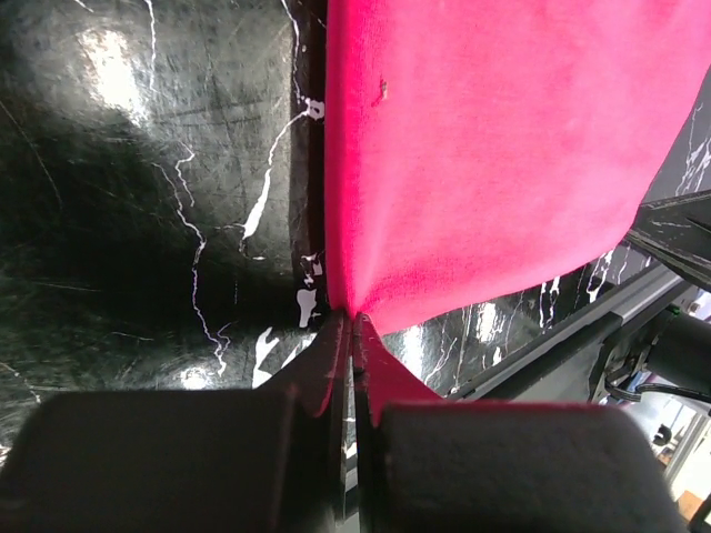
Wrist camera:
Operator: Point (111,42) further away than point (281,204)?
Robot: No
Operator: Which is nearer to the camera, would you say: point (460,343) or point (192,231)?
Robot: In the comparison between point (460,343) and point (192,231), the closer to the camera is point (192,231).
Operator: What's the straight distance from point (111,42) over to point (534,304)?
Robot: In the real scene, point (111,42) and point (534,304) are separated by 22.9 cm, point to point.
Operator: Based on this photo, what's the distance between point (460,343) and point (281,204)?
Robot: The direct distance between point (460,343) and point (281,204) works out to 12.8 cm.
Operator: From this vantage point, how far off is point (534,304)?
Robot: The z-distance from the camera to point (534,304) is 24.5 cm.
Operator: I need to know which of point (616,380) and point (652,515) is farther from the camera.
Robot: Checking point (616,380) against point (652,515), the farther from the camera turns out to be point (616,380).
